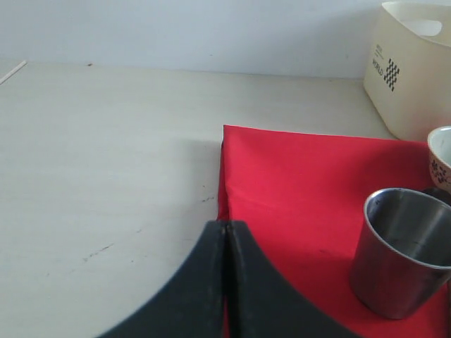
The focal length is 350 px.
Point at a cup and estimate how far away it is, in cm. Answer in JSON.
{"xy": [402, 254], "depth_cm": 23.1}
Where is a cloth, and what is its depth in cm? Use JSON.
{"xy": [296, 176], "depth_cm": 40.4}
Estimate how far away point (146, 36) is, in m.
0.627
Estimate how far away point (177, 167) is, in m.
0.425
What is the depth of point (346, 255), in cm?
32.6
